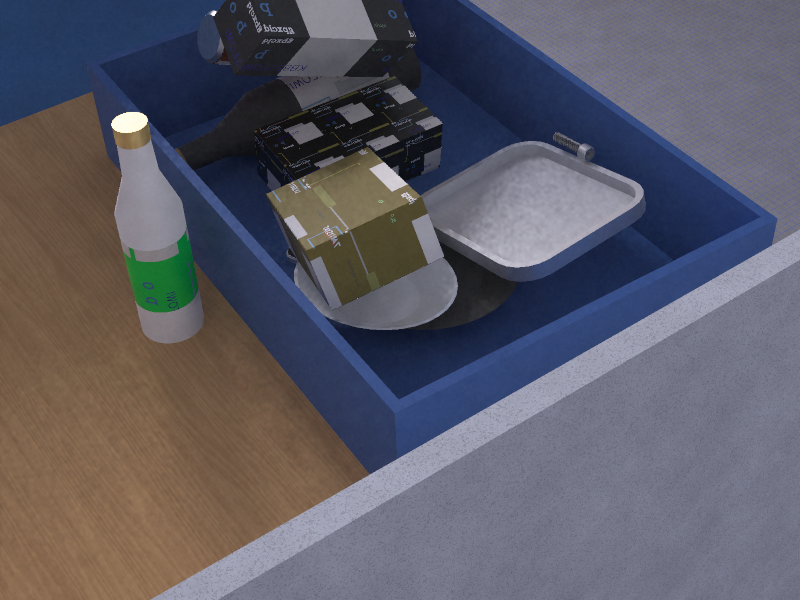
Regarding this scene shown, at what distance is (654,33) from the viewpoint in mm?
2993

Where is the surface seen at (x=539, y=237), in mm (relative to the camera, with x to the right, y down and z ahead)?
(130, -58, 1179)

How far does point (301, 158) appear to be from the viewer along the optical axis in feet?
4.205

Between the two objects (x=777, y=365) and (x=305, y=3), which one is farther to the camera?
(x=305, y=3)

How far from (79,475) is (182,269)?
204 millimetres

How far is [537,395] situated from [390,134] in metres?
0.643

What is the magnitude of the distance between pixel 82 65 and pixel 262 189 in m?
0.420

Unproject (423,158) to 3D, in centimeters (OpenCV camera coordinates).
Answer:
(2.5, -15.1, 134.4)

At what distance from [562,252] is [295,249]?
0.788 feet

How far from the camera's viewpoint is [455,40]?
4.717 feet

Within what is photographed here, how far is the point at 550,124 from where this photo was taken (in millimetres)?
1338

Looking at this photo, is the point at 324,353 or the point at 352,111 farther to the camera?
the point at 352,111

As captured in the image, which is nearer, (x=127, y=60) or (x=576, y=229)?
(x=576, y=229)

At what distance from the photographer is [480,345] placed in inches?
46.01

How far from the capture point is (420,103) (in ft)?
4.411

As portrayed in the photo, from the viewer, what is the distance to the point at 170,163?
1205 mm

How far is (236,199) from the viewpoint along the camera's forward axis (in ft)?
4.399
